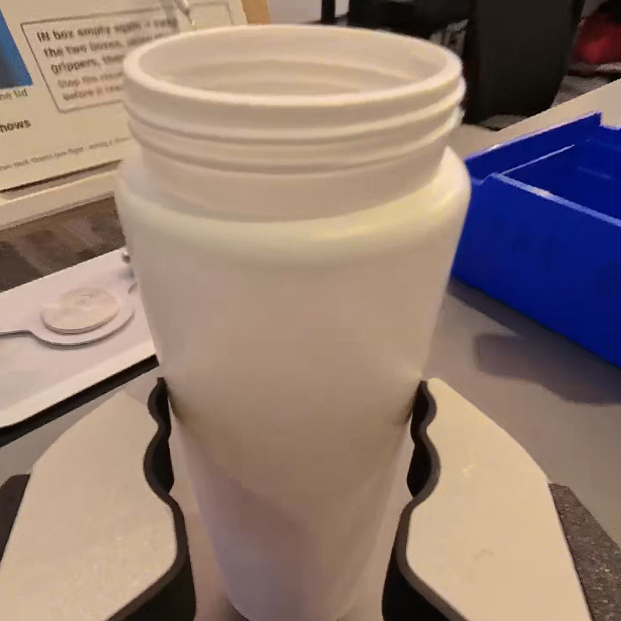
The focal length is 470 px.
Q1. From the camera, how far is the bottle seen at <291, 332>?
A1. 8.7 cm

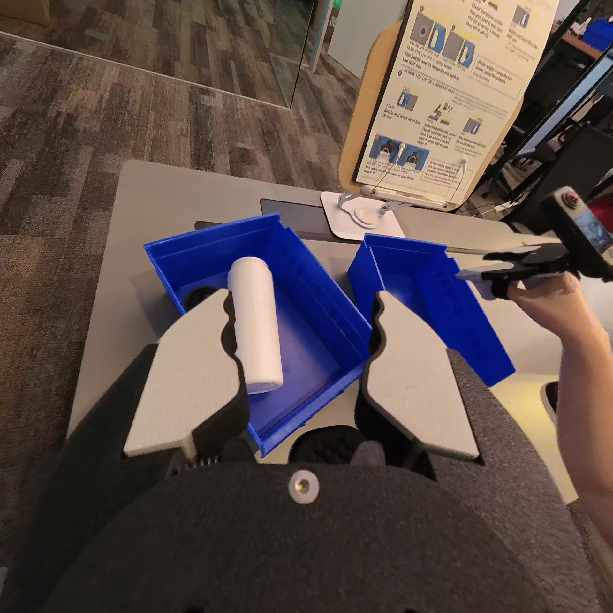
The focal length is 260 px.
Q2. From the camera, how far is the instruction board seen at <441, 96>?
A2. 43.8 cm

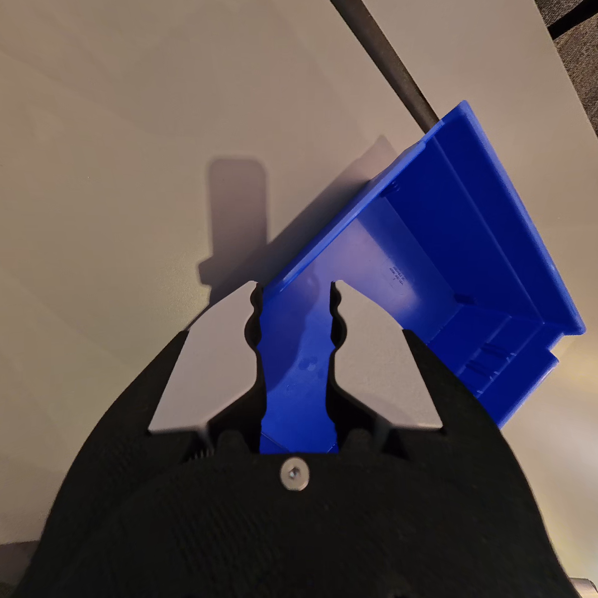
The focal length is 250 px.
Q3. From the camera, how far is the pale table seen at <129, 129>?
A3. 19.3 cm

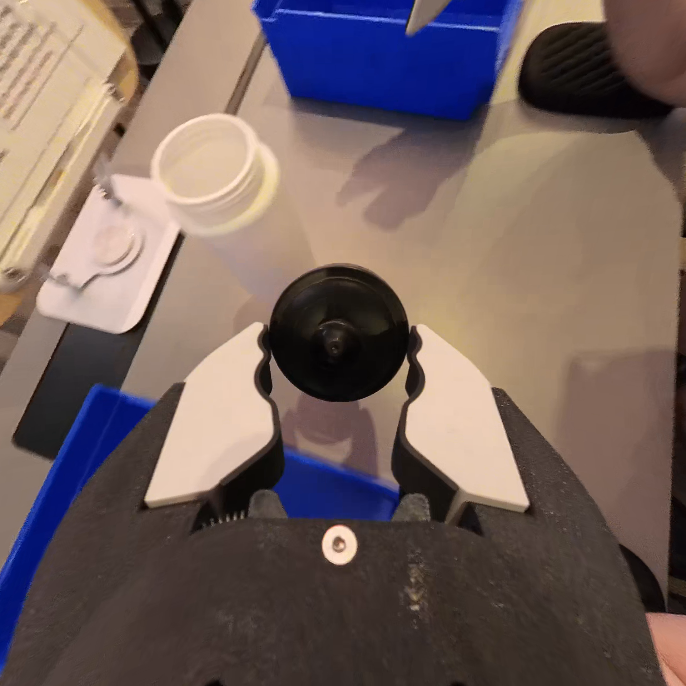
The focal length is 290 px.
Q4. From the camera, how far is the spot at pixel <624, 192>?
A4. 32.9 cm

